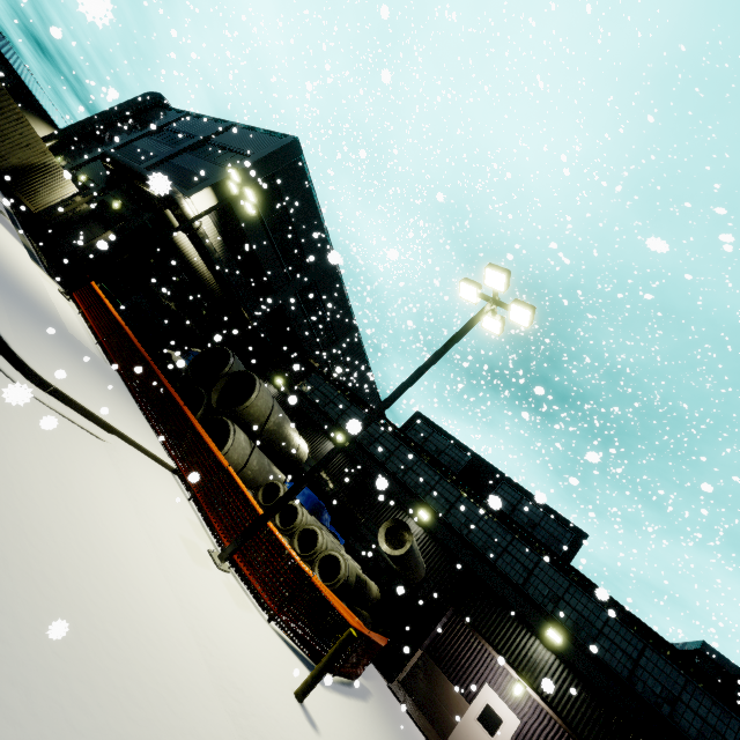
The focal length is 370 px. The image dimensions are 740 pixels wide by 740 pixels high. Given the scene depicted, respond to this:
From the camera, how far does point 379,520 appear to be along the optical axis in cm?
1695

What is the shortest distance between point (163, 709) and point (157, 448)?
746 centimetres

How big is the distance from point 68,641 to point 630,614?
54.6 ft

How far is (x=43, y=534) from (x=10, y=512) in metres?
0.41

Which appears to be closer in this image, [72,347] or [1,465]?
[1,465]

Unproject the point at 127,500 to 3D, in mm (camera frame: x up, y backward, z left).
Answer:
(-2394, -6809, 4458)

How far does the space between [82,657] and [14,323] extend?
297 inches

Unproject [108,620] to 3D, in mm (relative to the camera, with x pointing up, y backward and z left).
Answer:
(-2764, -4086, 2892)

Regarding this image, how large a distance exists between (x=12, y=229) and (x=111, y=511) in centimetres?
1896

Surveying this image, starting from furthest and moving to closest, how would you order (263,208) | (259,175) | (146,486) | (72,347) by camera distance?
(263,208) > (259,175) > (72,347) > (146,486)

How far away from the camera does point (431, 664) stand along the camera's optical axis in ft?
49.3

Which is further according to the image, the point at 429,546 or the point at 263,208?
the point at 263,208

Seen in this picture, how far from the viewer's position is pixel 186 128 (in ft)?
94.7

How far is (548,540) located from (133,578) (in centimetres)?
1829

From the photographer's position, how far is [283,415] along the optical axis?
15.7 metres

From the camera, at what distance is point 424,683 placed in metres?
14.7

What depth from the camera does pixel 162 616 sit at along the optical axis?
5.00 meters

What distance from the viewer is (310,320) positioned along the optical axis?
30578 mm

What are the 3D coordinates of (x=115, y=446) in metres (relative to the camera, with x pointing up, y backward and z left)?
(-1.68, -8.07, 5.56)

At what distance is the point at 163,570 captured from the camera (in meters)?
5.93

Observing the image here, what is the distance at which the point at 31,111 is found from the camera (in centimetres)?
4581

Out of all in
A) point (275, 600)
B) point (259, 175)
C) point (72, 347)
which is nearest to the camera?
point (275, 600)
